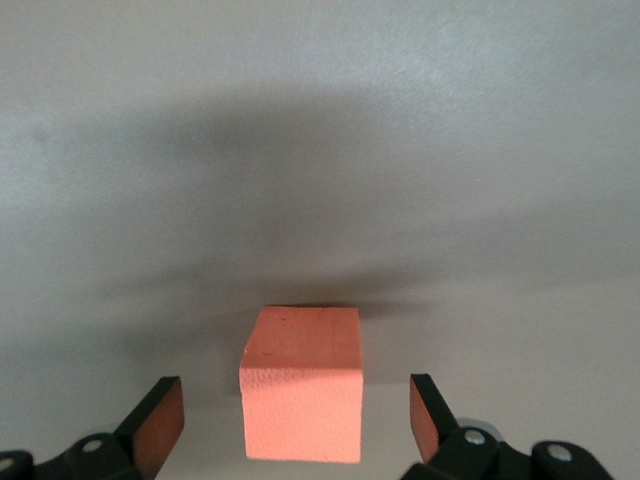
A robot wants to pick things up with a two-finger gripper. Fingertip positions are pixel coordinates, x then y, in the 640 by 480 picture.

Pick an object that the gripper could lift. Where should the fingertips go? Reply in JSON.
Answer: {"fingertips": [[234, 376], [378, 378]]}

